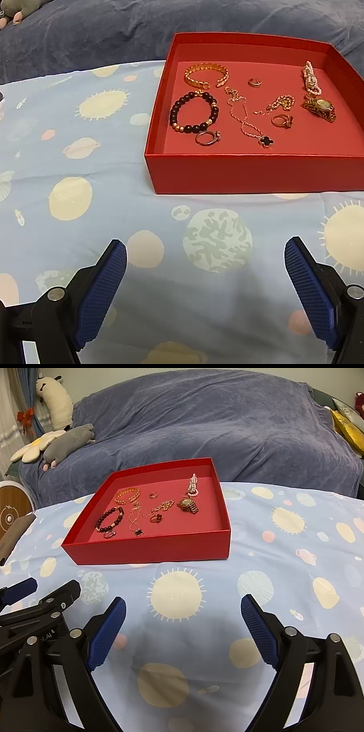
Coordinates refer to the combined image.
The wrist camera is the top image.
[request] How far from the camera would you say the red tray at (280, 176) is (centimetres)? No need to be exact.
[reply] approx. 18 cm
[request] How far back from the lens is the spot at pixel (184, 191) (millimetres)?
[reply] approx. 204 mm
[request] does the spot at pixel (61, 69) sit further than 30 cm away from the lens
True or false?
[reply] true
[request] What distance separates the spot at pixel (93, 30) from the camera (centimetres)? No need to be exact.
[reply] approx. 67 cm
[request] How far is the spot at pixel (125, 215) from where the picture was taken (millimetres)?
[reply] approx. 201 mm
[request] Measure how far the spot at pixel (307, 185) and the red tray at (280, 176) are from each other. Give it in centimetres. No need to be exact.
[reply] approx. 3 cm
